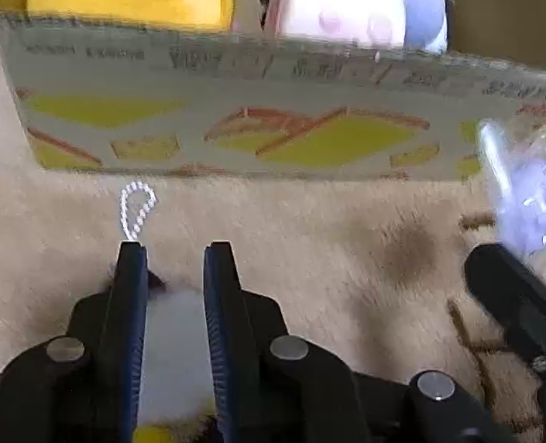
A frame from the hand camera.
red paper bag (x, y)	Red paper bag not visible
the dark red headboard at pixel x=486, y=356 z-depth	Not in frame
camera depth of the surface at x=352, y=139	199 millimeters
